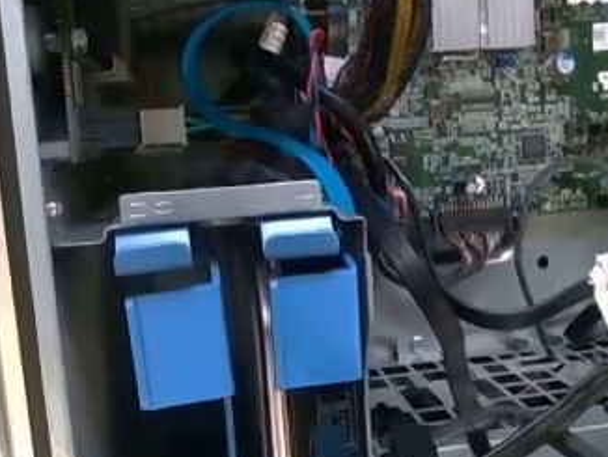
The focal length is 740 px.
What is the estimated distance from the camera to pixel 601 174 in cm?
32.0

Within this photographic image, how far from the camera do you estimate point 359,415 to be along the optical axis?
0.178 metres

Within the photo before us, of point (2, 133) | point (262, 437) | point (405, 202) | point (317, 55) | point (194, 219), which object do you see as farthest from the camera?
point (405, 202)

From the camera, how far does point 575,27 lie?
310 millimetres

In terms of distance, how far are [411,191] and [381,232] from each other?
0.337 feet

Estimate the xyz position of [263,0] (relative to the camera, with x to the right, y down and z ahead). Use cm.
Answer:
(-1.1, -6.4, 20.6)

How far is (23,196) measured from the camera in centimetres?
14.4

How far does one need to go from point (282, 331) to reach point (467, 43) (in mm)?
177

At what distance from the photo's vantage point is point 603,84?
0.315 meters

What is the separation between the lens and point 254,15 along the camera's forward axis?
0.220 m

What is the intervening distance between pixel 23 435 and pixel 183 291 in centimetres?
19.7

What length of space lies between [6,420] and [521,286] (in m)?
0.226

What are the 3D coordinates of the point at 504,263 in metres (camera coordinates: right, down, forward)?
(0.090, 0.016, 0.331)

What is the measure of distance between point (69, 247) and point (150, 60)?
0.292ft

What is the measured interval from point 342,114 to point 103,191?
7.4cm

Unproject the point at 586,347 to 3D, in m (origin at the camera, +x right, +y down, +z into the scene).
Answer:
(0.121, 0.051, 0.313)

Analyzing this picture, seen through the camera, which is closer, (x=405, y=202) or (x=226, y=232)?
(x=226, y=232)

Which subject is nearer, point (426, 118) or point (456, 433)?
point (456, 433)

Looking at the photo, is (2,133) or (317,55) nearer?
(2,133)

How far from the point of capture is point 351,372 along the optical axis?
171 millimetres

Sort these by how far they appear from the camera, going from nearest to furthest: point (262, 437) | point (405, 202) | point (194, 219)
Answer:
point (194, 219) → point (262, 437) → point (405, 202)

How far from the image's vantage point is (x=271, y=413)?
0.579ft

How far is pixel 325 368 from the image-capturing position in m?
0.170
